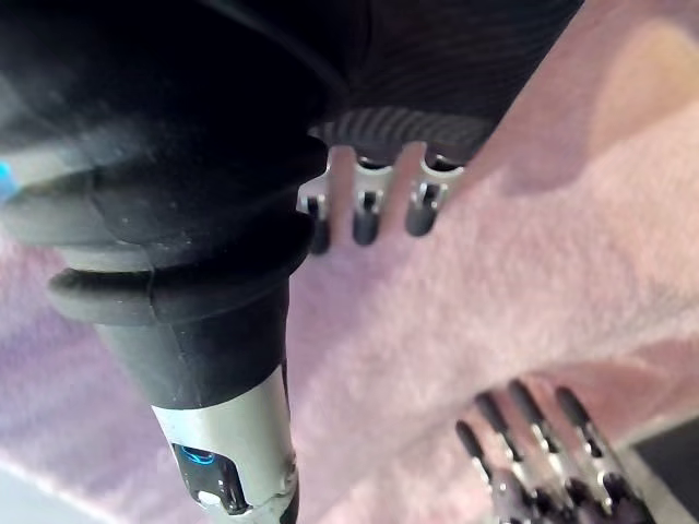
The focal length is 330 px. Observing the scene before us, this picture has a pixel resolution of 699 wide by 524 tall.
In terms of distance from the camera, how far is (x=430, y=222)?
19.8cm

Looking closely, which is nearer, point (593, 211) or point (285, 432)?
point (285, 432)

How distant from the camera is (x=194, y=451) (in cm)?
8.7

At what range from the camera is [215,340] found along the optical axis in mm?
70

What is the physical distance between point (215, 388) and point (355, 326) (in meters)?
0.171

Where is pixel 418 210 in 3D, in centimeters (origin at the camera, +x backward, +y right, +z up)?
(-18.2, 4.3, 3.6)

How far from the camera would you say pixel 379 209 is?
0.629 feet

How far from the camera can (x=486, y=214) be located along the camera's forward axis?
219mm

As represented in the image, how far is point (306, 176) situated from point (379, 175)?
97 mm

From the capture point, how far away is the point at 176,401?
0.078 meters

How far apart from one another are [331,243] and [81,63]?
0.594ft

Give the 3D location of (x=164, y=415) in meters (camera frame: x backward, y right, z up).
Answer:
(-0.082, -0.044, -0.035)

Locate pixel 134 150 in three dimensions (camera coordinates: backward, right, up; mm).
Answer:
(-43, -27, 16)

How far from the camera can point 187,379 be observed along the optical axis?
0.073 meters

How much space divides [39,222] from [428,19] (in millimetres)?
69

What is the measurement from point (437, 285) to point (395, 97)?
0.582 feet

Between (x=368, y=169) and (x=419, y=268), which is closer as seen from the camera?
(x=368, y=169)

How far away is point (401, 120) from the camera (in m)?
0.079

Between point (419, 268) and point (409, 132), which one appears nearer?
point (409, 132)

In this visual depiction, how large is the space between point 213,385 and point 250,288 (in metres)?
0.029

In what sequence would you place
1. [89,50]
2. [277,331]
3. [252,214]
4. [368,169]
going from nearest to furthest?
[89,50] → [252,214] → [277,331] → [368,169]

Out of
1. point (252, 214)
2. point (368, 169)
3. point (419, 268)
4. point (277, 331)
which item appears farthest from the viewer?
point (419, 268)

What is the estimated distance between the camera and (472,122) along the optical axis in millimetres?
84
